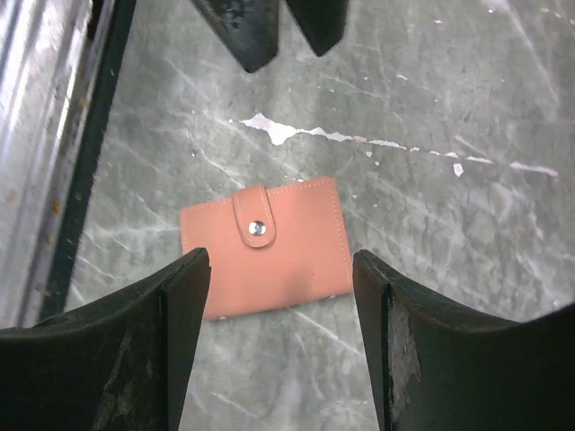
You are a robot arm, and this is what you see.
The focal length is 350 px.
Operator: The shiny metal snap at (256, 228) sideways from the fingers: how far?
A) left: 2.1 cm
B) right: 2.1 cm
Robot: A) left: 2.1 cm
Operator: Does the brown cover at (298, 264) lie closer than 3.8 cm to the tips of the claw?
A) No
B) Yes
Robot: A) No
